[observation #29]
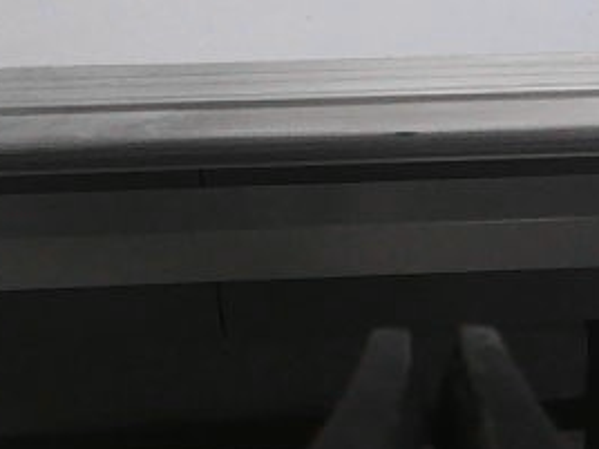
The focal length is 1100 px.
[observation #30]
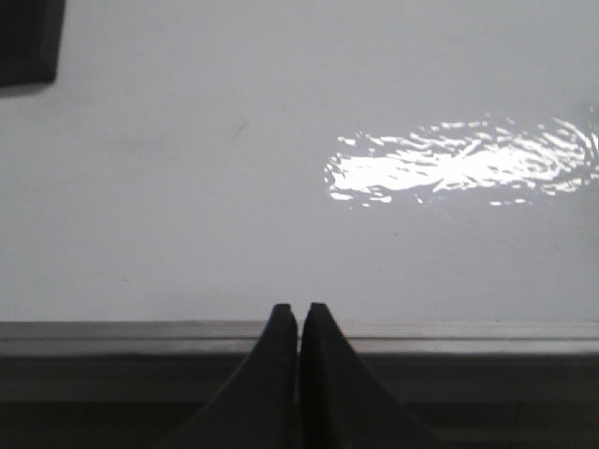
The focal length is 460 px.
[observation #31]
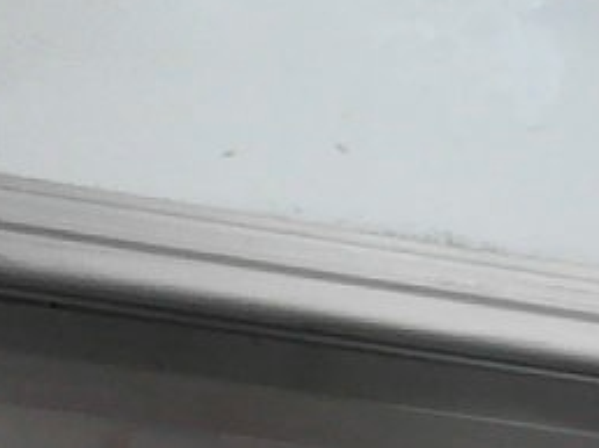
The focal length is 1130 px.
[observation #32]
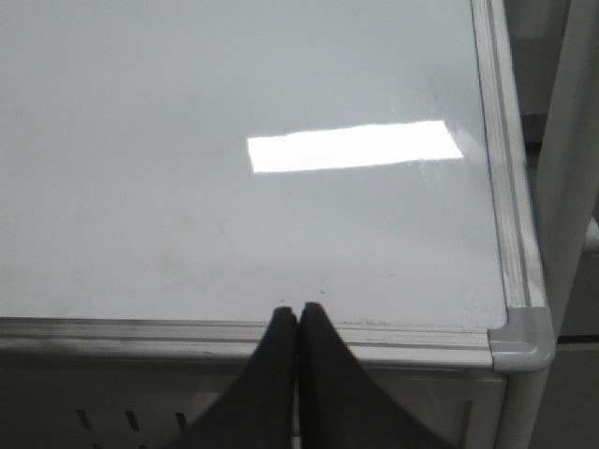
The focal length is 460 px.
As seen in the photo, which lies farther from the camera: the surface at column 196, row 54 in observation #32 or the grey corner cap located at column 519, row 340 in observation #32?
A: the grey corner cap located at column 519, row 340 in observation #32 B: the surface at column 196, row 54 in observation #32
B
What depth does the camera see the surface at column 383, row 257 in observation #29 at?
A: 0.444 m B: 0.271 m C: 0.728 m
B
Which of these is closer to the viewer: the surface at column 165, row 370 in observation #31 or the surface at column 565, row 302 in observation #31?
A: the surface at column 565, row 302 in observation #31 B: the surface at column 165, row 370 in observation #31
A
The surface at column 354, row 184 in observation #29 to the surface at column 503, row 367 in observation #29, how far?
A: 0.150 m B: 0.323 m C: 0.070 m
A
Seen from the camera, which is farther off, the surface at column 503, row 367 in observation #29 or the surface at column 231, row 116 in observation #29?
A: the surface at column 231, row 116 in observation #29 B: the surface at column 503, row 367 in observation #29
A
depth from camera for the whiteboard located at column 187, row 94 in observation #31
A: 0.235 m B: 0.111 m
A
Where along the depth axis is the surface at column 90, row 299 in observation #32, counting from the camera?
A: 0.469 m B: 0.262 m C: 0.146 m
B
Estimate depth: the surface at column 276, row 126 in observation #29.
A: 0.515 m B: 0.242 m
B
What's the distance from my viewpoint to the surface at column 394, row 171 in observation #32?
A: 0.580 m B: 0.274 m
B
